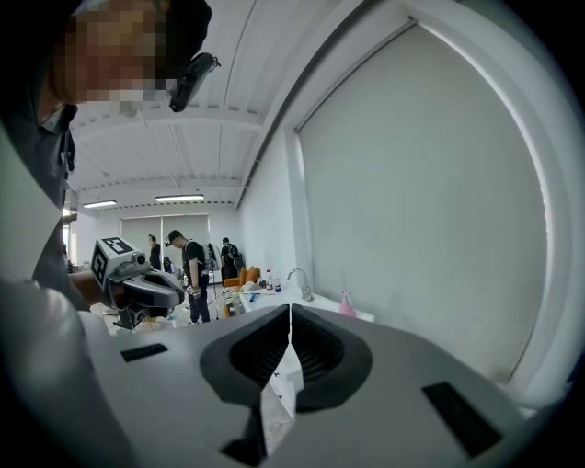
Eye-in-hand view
Between the surface at (294,232) and the surface at (269,287), the distance is 2 ft.
Between the surface at (192,172) and the surface at (323,247), the greater distance from the camera belongs to the surface at (192,172).
Relative to the camera, the surface at (295,223) sits at a depth of 4 ft.
Between the surface at (211,199) and the surface at (269,287), the lens is nearest to the surface at (269,287).
From the viewpoint of this photo, the surface at (294,232) is 4 ft away.
